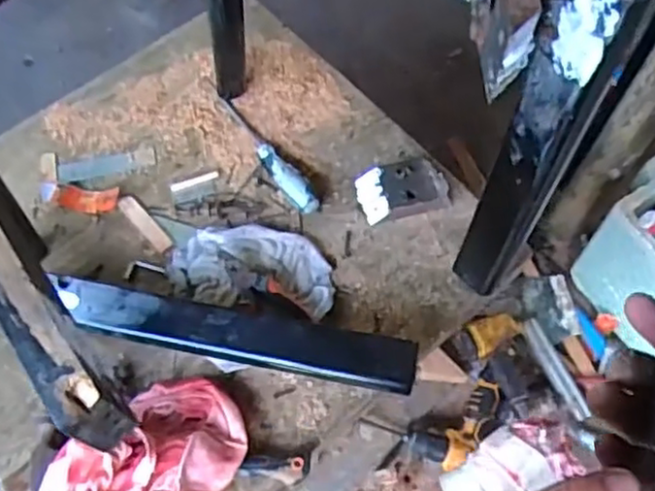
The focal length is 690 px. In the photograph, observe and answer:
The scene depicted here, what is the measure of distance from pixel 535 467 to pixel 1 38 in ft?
5.283

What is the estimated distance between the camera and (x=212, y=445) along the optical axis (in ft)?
2.168

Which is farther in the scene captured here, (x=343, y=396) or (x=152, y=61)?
(x=152, y=61)

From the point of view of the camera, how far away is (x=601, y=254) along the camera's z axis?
4.069ft

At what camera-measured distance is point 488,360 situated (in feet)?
4.019

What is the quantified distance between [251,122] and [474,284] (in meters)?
0.349

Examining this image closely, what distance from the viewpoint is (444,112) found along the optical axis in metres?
1.573

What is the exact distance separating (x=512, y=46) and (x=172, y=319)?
442 mm

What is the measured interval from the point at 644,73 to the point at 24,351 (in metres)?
0.949

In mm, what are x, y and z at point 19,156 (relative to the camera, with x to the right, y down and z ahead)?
(-382, -110, 853)

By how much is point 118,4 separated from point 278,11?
389mm

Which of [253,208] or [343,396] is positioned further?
[253,208]

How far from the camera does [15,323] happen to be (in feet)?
1.042

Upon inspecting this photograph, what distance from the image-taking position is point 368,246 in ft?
2.657

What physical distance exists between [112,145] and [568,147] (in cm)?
56.7

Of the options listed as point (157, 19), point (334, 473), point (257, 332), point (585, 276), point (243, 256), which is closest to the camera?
point (257, 332)

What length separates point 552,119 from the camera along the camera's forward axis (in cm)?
51.6

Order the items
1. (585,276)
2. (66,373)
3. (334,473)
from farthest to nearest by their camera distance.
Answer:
1. (585,276)
2. (334,473)
3. (66,373)

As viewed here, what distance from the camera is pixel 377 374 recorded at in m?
0.677

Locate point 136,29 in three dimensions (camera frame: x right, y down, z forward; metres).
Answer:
(-0.448, -0.506, 1.616)

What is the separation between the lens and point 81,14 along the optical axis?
161.4 centimetres

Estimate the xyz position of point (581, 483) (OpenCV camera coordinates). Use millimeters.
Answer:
(95, 89, 259)

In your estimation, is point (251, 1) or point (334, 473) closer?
point (251, 1)
